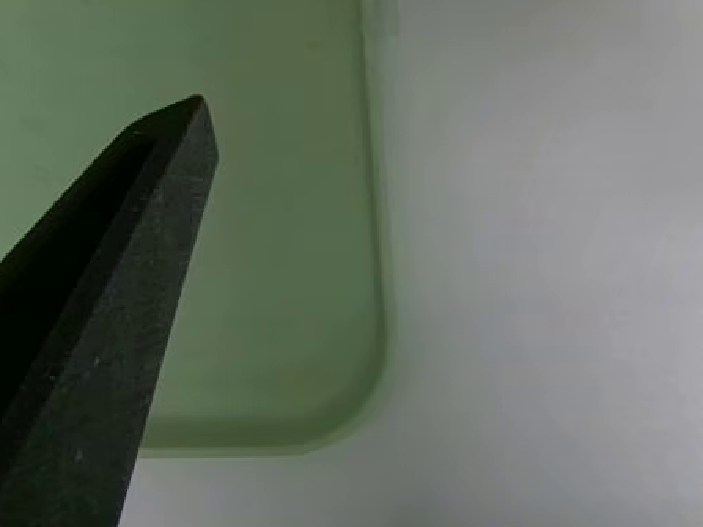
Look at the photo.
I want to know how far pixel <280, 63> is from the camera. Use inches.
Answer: 10.9 in
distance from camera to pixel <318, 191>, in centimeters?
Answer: 28.2 cm
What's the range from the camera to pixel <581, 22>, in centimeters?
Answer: 25.8 cm
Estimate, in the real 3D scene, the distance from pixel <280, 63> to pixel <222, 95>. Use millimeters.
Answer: 18 mm
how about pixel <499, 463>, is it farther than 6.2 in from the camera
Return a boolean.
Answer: true
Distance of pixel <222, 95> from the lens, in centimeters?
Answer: 28.2 cm
